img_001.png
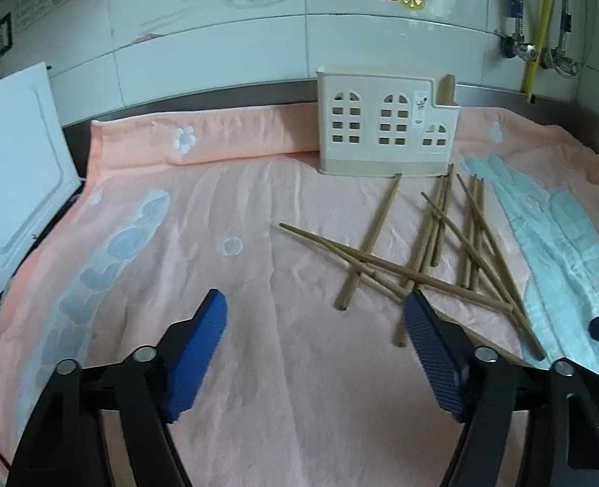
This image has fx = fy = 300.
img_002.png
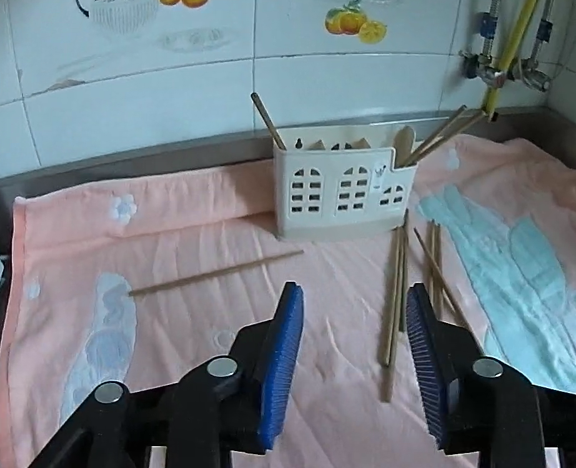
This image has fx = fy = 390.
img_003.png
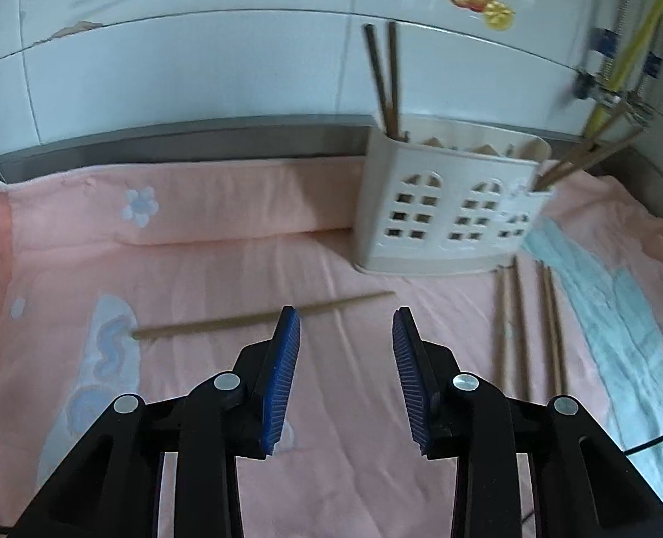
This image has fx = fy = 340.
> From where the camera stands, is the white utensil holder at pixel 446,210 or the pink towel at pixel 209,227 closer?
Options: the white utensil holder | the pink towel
the white utensil holder
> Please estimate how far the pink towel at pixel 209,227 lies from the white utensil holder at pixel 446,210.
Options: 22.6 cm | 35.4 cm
22.6 cm
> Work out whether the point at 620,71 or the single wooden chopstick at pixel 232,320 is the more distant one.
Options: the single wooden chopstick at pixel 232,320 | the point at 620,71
the point at 620,71
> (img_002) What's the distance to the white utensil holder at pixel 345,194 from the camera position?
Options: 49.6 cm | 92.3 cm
49.6 cm
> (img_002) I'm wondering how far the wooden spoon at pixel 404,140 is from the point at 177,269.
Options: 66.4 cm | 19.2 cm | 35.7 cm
35.7 cm
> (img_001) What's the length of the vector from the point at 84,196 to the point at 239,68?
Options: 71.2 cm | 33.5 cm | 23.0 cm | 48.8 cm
33.5 cm
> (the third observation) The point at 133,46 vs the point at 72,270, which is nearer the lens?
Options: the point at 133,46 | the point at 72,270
the point at 133,46
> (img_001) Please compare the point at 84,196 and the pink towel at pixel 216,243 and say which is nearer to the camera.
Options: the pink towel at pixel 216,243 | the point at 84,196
the pink towel at pixel 216,243
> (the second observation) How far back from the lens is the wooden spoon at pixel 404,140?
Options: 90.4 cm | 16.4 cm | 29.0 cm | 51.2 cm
51.2 cm
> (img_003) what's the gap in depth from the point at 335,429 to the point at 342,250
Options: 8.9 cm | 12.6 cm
12.6 cm
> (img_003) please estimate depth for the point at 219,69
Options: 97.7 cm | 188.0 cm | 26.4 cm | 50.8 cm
26.4 cm
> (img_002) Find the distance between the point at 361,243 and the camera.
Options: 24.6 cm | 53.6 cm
53.6 cm
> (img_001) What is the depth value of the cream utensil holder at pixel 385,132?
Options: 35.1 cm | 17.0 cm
35.1 cm
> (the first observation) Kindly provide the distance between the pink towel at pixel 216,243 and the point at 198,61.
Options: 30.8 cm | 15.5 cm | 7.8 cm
30.8 cm
